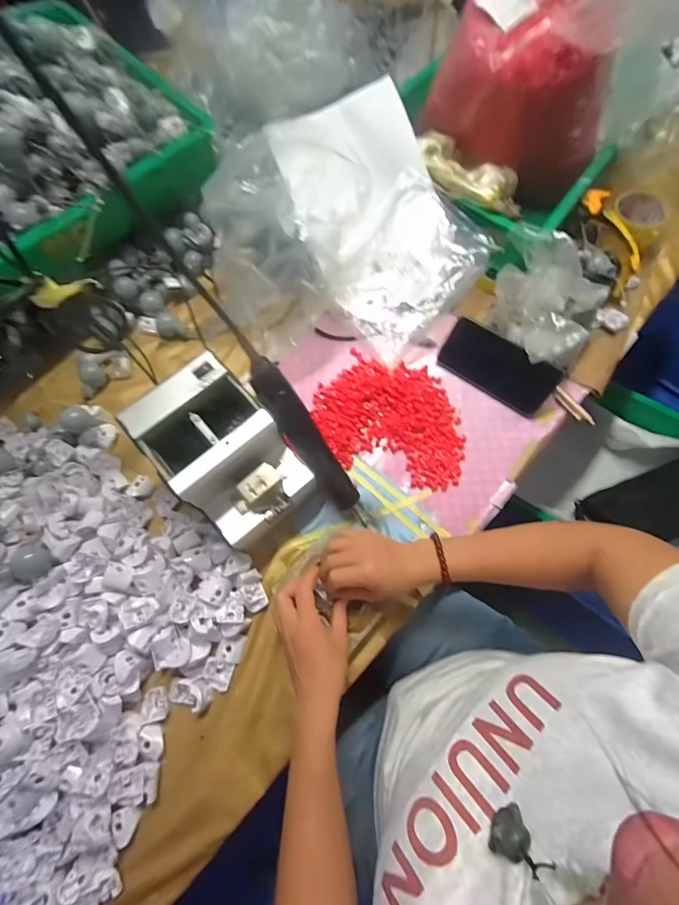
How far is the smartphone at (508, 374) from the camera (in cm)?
52.9
